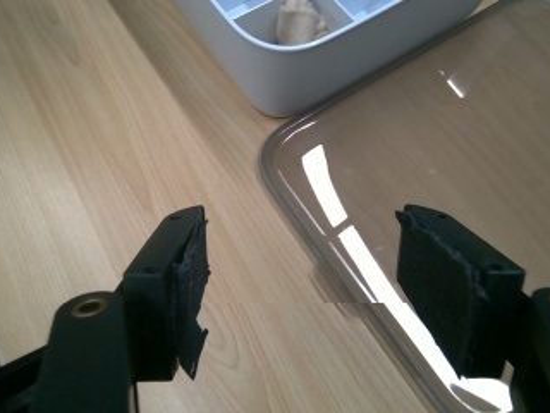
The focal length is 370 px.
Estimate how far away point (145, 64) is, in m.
0.296
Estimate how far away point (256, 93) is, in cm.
25.6
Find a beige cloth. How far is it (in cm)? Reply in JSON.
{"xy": [299, 23], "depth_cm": 27.2}
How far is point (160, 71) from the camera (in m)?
0.294
